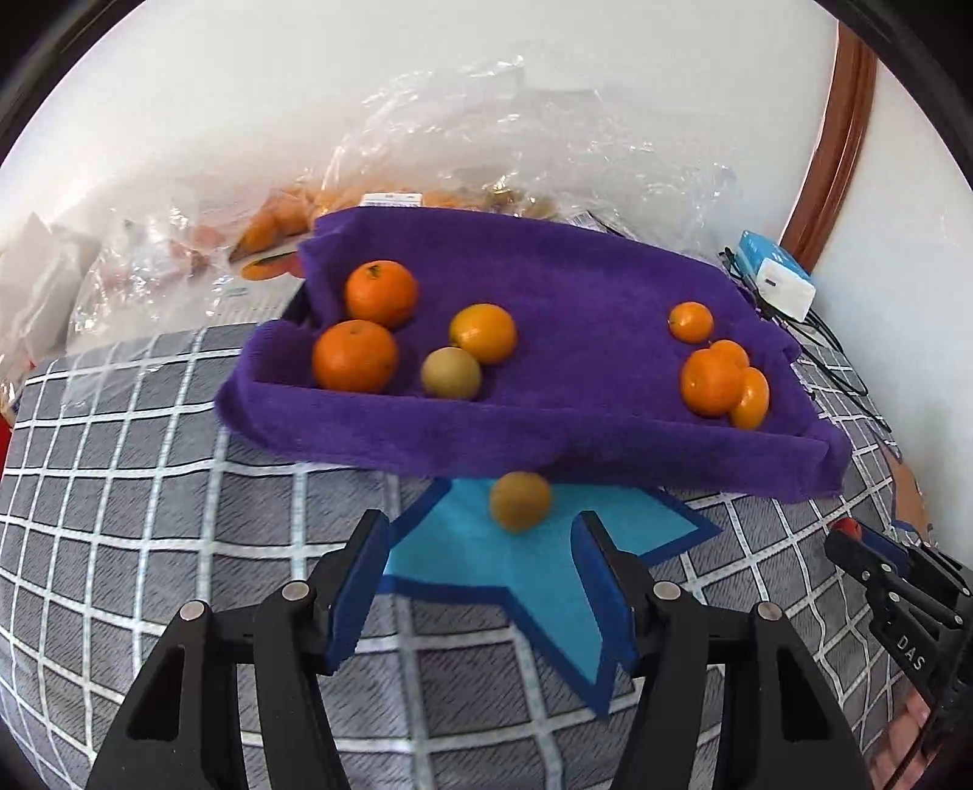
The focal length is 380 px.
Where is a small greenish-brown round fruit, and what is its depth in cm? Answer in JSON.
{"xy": [522, 498], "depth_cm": 13.9}
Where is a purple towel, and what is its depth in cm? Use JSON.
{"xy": [565, 291], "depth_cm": 26.0}
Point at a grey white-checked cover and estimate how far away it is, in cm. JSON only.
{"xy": [211, 503], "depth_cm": 13.0}
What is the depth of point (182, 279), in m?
0.190
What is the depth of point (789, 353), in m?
0.210
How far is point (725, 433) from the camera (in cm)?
14.9
